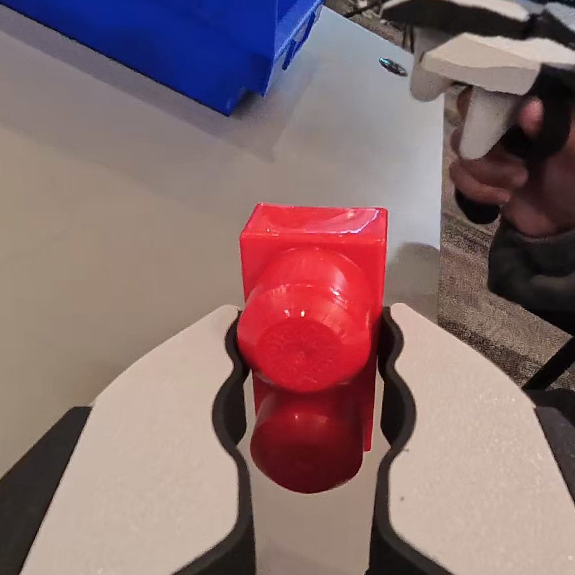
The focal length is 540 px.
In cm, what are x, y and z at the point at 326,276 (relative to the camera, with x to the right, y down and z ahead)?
(0.8, -0.1, 10.6)

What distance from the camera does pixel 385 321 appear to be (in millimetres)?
116

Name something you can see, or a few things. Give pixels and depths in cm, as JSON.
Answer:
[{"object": "red two-stud plastic block", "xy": [311, 265], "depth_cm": 10.9}]

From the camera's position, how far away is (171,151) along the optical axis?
345 mm

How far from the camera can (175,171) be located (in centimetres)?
33.3

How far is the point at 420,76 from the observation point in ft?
1.09

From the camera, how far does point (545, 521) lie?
0.07 meters

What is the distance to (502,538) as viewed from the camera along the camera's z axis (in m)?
0.07

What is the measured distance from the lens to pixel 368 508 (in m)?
0.21

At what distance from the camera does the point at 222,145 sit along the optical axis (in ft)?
1.22

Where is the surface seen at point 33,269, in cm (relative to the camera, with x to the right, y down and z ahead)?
(-10.8, -0.5, 24.4)
